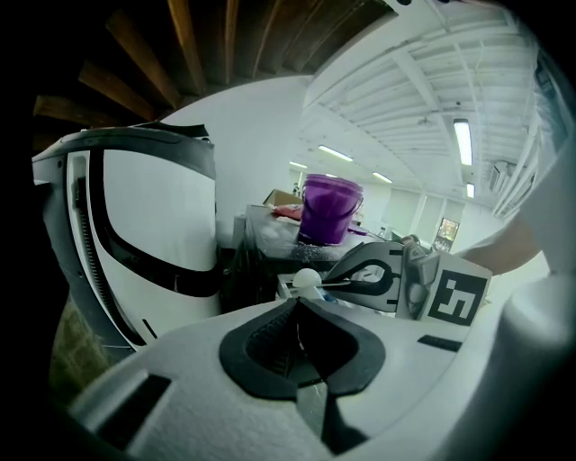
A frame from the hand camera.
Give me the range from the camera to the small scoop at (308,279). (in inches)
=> That's 7.5 inches.
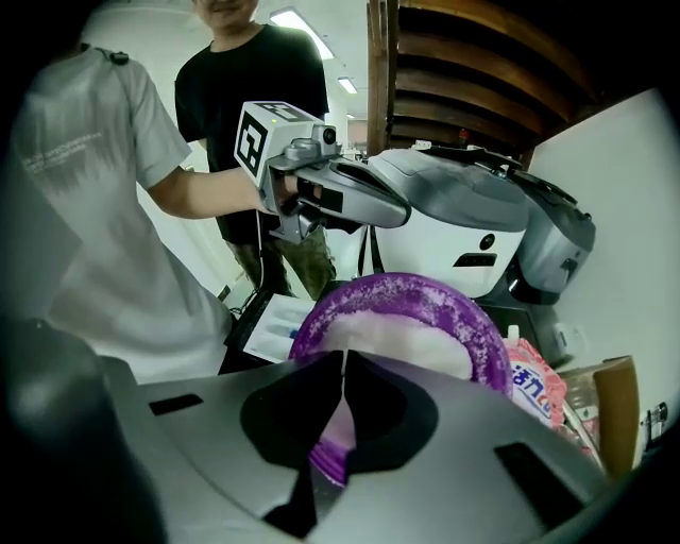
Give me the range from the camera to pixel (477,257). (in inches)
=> That's 15.0 inches.
